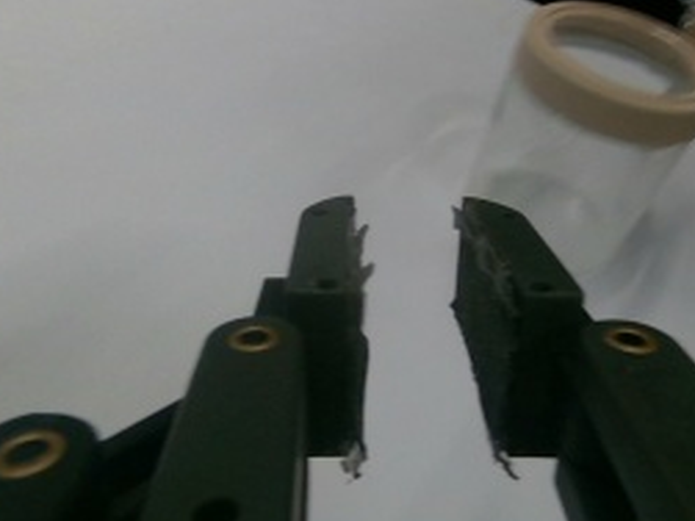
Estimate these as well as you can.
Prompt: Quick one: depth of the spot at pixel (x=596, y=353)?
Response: 2.8 in.

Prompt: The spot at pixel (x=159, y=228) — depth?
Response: 10.2 in.

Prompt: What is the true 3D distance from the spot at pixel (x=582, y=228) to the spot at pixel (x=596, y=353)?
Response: 7.6 in.

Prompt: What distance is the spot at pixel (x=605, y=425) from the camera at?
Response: 2.6 in.

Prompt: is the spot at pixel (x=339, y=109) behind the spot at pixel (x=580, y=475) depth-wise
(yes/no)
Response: Yes.

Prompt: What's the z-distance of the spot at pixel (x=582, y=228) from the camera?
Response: 9.9 in.

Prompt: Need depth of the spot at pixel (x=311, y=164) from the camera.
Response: 11.9 in.

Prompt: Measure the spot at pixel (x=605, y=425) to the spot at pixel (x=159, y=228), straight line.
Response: 8.8 in.

